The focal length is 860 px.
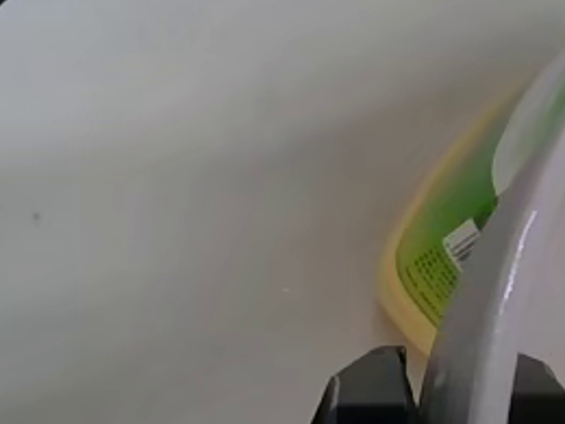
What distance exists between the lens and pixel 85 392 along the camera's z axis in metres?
0.235

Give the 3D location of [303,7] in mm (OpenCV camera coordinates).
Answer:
(8, -71, 312)

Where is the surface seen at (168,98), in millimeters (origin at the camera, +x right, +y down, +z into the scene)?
(-35, -35, 280)

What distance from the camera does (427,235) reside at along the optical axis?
0.256m

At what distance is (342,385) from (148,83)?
0.705 ft

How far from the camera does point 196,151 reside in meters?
0.276

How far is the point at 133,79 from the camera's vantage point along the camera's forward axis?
0.915 feet

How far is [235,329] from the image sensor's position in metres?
0.254

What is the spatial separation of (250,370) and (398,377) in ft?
0.579

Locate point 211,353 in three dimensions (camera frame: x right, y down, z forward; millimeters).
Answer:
(-20, 41, 249)

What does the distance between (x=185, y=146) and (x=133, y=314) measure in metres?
0.057

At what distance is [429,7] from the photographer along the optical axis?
333mm

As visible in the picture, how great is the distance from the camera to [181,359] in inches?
9.70

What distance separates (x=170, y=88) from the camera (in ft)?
0.925

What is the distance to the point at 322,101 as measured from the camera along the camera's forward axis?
0.979 feet

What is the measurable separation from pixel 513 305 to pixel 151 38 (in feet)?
0.767

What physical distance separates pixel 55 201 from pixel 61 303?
0.100ft

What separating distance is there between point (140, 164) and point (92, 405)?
0.075 m
